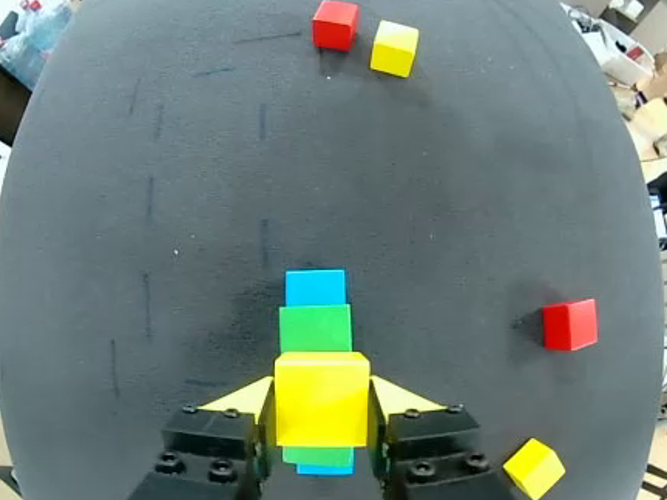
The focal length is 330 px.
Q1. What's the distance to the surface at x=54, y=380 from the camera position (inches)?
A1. roughly 6.8 inches

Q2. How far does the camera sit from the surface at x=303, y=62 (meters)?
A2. roughly 0.228 meters

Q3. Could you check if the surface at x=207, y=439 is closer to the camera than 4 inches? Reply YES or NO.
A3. YES

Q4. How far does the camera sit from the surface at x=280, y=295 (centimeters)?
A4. roughly 19.4 centimeters

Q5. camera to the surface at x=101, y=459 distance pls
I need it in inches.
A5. roughly 6.5 inches

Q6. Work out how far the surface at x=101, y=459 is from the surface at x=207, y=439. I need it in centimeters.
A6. roughly 21.1 centimeters

